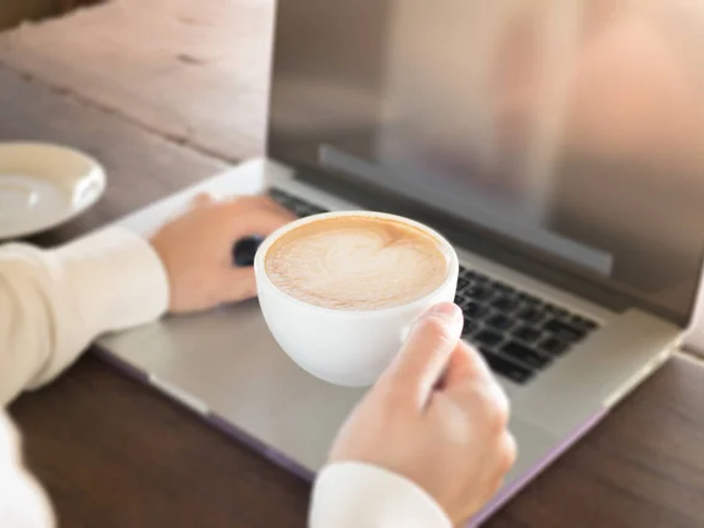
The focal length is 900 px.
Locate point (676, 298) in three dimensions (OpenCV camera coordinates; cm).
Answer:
(19, 2, 54)

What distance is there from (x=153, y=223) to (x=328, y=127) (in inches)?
5.6

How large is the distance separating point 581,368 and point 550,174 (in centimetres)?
13

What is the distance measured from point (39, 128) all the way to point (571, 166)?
0.49 metres

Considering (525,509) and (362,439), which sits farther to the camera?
(525,509)

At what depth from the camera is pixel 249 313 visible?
1.56 feet

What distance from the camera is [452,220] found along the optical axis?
541 mm

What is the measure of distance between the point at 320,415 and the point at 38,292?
0.19 m

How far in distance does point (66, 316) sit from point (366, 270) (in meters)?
0.26

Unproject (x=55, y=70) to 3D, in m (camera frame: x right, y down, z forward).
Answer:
(-0.30, -0.20, 0.92)

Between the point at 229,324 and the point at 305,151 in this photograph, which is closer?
the point at 229,324

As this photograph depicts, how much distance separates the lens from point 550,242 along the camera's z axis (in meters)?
0.57

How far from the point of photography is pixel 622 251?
1.80 feet

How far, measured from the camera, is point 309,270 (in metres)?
0.31

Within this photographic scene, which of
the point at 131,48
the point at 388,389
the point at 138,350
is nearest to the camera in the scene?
the point at 388,389

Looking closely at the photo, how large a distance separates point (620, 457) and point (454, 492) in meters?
0.18

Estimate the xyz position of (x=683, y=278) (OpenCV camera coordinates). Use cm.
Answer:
(20, 1, 53)

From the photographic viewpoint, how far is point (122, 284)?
532 mm

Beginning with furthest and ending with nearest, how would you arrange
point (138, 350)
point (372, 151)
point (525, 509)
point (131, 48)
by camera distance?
point (131, 48) > point (372, 151) > point (138, 350) > point (525, 509)

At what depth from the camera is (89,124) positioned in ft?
2.68

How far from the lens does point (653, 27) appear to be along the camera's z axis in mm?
493

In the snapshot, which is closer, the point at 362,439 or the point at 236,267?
the point at 362,439

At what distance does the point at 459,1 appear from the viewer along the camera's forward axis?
0.56 metres
